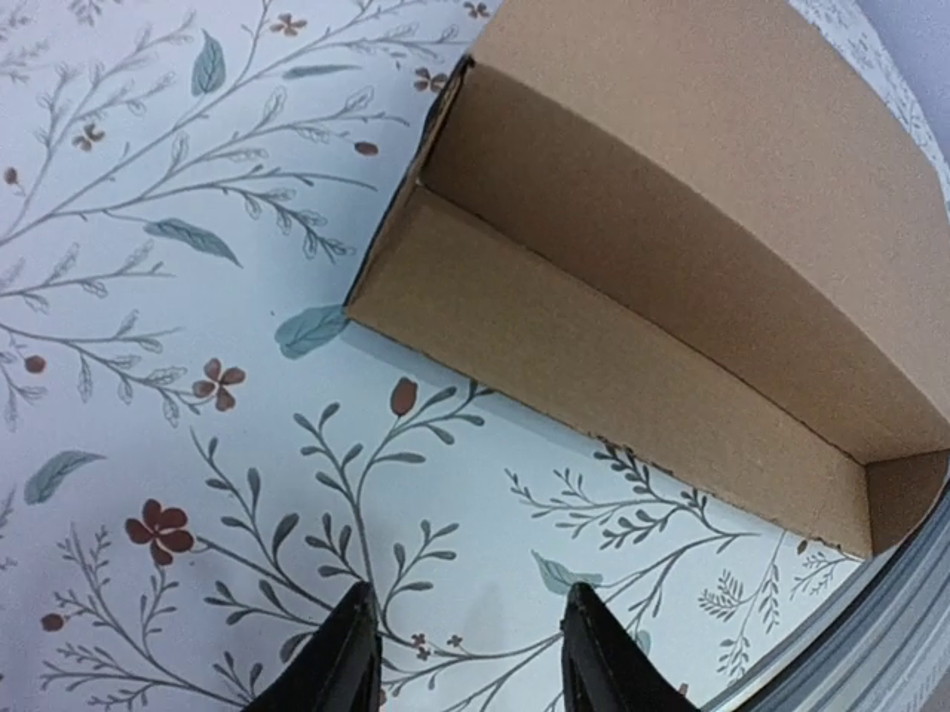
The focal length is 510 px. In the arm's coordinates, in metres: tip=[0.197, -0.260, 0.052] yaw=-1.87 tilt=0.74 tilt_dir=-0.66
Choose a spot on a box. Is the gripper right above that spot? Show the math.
Box: at (664, 226)
Spot straight below the gripper: (421, 567)
Error right in the picture ≈ 0.056 m
Error up in the picture ≈ 0.094 m
Picture right, in the arm's axes = (cos(yaw), sin(yaw)) = (cos(-1.87), sin(-1.87)) = (-0.295, -0.956)
Picture up, in the arm's axes = (-sin(yaw), cos(yaw)) = (0.956, -0.295)
Move = error right · picture right + error up · picture up = 0.056 · (-0.295, -0.956) + 0.094 · (0.956, -0.295) = (0.073, -0.081) m
Target = tip + move = (0.197, -0.260) + (0.073, -0.081) = (0.270, -0.341) m
Distance to move = √(0.073² + (-0.081)²) = 0.109 m
Lined up (within 0.02 m)? 0.109 ≥ 0.02, so no
